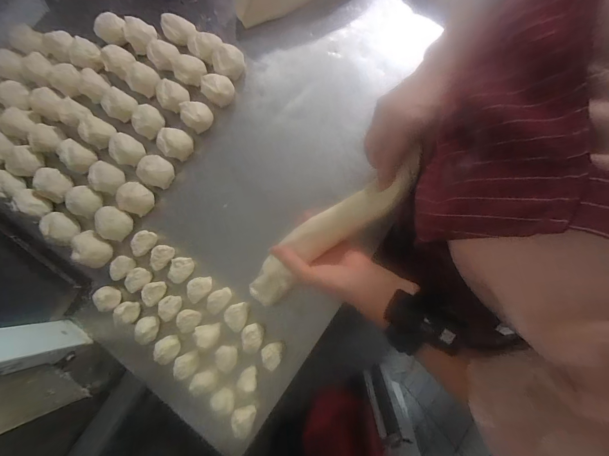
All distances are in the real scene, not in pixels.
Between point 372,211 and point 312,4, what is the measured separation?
42.7 centimetres

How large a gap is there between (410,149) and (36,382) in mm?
516

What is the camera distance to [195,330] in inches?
16.73

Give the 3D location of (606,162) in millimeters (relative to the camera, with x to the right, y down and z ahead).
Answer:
(135, -29, 134)

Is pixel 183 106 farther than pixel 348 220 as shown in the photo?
Yes

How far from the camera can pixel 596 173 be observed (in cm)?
13.5

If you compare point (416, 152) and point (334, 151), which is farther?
point (334, 151)

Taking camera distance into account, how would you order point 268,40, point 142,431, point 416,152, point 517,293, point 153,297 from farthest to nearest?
1. point 142,431
2. point 268,40
3. point 153,297
4. point 416,152
5. point 517,293

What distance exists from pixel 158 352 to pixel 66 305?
16.8 cm

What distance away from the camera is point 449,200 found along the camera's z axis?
212 millimetres

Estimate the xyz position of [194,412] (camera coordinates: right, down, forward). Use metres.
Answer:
(-0.162, 0.272, 0.445)

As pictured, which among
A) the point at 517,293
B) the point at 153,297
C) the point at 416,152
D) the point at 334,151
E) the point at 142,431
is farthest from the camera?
the point at 142,431

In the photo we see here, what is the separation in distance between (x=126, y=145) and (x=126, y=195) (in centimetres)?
8.6

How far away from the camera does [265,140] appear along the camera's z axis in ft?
1.64

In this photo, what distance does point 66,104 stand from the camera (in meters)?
0.51

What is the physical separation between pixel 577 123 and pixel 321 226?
0.26 meters

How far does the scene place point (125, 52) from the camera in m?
0.53

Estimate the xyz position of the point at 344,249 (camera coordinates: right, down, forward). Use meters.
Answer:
(0.054, 0.029, 0.409)

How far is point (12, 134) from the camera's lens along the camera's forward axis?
20.48 inches

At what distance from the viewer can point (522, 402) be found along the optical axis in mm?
205

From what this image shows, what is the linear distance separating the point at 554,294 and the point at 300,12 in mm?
592

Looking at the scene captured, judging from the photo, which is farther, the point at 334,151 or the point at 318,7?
the point at 318,7

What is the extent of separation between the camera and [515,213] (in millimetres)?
167
